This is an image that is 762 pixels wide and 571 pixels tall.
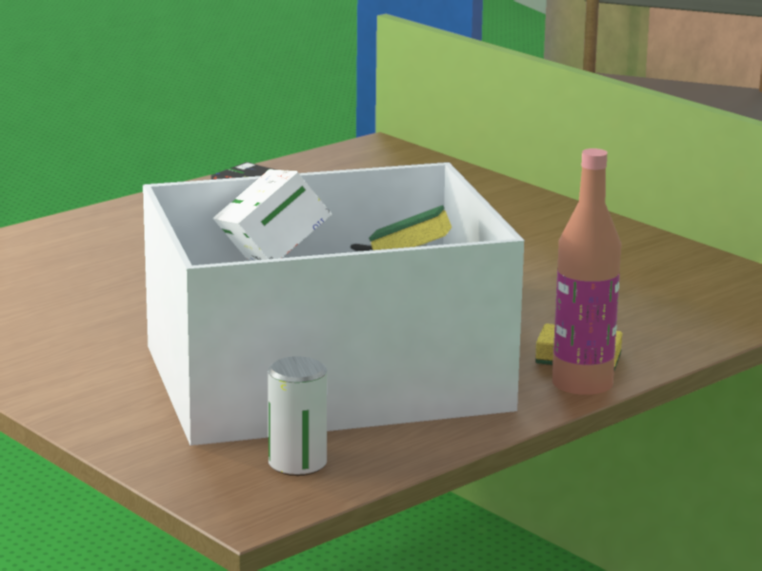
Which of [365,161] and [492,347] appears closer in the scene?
[492,347]

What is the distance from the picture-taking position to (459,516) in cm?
356.0

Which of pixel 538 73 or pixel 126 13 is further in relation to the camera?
pixel 126 13

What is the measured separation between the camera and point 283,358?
2345 mm

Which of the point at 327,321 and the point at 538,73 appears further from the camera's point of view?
the point at 538,73

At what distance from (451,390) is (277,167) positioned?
979 mm

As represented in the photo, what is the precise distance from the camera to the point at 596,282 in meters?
2.504

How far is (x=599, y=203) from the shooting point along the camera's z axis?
98.10 inches

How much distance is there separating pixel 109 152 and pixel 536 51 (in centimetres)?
159.4

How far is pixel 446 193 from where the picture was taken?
106.18 inches

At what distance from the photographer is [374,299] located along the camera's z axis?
2406 millimetres

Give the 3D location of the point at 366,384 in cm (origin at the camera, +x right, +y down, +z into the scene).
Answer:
(-1.7, 11.7, 244.4)

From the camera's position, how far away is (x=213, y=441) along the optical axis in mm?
2417

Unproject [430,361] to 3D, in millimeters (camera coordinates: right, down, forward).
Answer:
(58, 89, 2455)

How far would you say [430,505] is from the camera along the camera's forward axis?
3.595 m

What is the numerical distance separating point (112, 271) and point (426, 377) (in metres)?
0.647

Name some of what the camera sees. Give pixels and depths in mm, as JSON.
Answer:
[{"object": "bottle", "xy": [587, 287], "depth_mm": 2506}, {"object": "can", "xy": [297, 416], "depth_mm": 2310}]

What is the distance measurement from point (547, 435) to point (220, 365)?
39.9 cm
